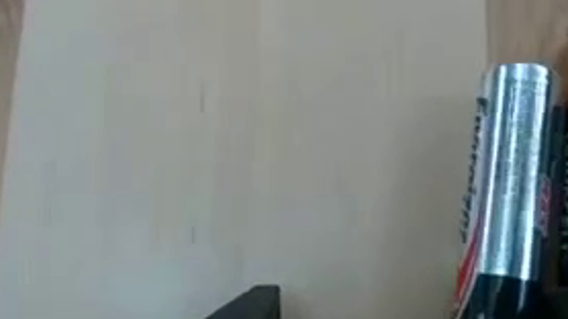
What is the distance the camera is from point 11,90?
122mm

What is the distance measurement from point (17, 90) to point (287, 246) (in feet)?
0.179

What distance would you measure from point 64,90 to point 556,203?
0.086m

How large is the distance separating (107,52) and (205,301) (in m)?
0.048

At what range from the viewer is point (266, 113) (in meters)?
0.118

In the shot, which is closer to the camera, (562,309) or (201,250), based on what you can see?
(562,309)

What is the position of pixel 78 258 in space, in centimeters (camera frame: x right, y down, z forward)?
(-3.4, 1.7, 11.3)

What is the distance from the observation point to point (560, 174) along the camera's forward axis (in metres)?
0.104

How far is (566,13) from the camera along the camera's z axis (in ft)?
0.392

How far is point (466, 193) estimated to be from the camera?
0.351 ft

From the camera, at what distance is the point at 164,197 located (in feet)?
0.378

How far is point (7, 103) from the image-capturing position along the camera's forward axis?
0.121 m

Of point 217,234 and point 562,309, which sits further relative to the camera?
point 217,234

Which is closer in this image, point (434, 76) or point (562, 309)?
point (562, 309)

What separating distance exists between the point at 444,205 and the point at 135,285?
5.4cm

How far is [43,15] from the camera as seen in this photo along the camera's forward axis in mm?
125

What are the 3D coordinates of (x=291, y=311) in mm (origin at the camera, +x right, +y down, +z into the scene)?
(1, 25, 109)

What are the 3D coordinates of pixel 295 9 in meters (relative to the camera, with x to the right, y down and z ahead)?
(0.002, -0.027, 0.123)

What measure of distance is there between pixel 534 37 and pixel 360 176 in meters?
0.041

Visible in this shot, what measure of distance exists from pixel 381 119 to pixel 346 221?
1.9 centimetres

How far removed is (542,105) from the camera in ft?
0.340
